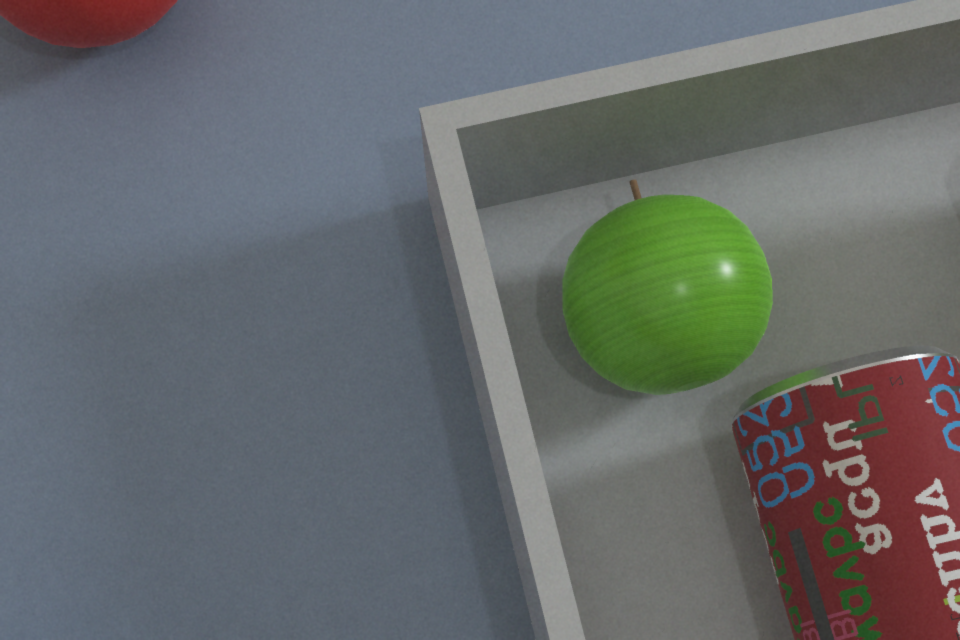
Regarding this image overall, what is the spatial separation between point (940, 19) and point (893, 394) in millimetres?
128

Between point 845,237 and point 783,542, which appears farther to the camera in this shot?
point 845,237

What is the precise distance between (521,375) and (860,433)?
12.7cm

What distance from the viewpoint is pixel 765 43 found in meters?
0.454

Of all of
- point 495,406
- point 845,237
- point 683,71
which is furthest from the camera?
point 845,237

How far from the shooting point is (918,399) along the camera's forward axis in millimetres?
418

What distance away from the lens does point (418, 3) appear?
54.3 centimetres

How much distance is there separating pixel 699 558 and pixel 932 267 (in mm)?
136

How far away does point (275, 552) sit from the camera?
0.481 meters

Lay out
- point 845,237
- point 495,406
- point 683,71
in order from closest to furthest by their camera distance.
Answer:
point 495,406 → point 683,71 → point 845,237

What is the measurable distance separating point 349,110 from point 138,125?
0.079 metres

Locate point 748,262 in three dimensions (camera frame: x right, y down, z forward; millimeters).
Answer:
(84, -18, 444)

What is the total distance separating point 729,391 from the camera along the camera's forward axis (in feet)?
1.620

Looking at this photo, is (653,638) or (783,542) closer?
(783,542)

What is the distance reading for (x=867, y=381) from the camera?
16.46 inches

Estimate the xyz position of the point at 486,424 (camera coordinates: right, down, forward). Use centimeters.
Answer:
(0.2, 3.5, 47.4)

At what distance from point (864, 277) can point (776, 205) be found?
1.60 inches

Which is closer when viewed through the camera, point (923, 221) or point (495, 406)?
point (495, 406)

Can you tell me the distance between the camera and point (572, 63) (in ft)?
1.755

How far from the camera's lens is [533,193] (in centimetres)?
51.2

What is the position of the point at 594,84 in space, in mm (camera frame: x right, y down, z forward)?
(36, -75, 450)

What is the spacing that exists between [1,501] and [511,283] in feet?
0.631

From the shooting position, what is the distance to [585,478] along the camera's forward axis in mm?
485
